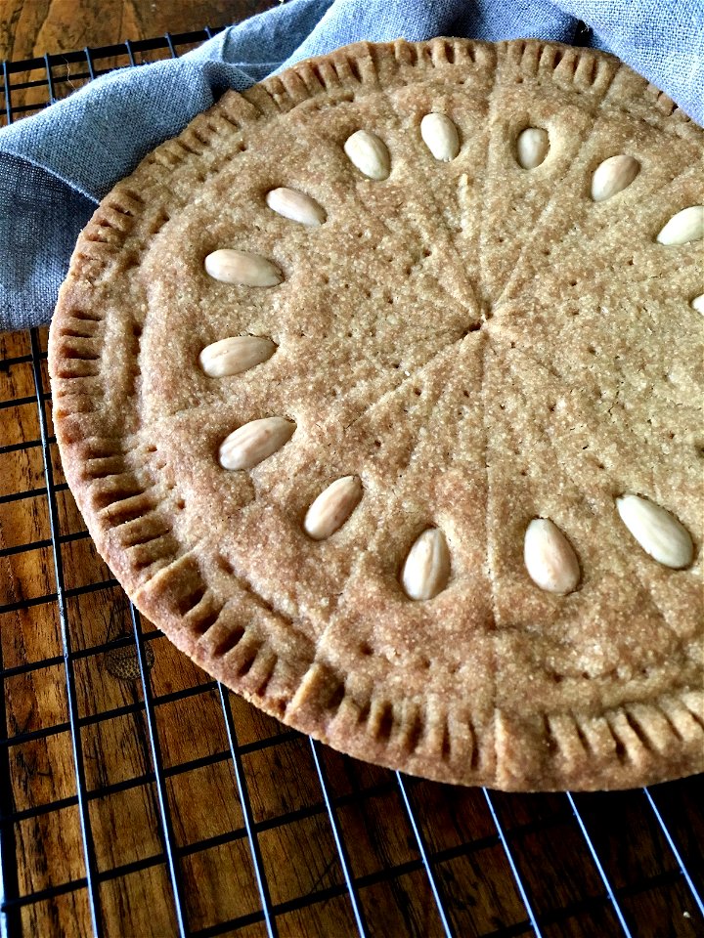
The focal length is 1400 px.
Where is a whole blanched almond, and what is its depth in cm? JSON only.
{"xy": [242, 268], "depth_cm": 39.0}
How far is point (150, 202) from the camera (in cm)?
40.5
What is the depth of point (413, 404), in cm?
37.1
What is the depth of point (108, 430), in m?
0.370
